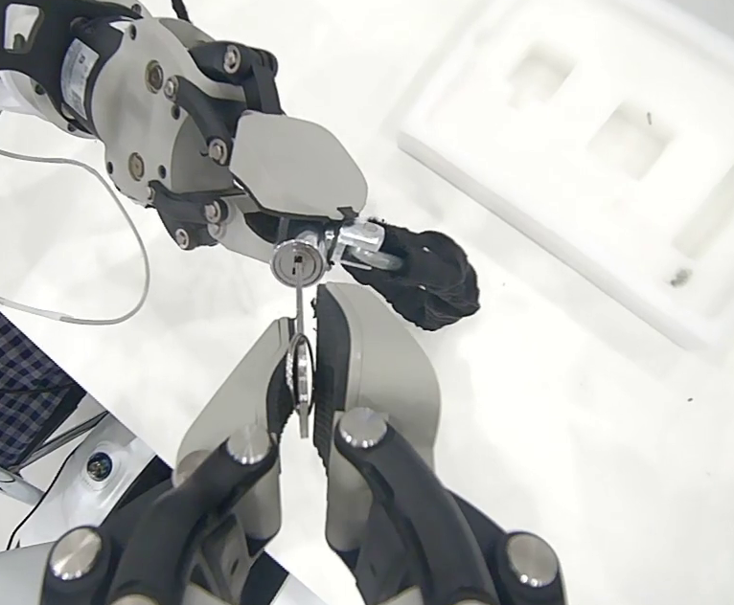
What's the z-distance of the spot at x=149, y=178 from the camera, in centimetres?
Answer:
19.5 centimetres
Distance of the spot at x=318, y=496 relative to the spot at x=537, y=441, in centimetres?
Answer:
20.6 centimetres
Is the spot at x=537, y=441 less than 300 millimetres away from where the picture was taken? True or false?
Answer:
false
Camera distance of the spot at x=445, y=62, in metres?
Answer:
0.405 metres
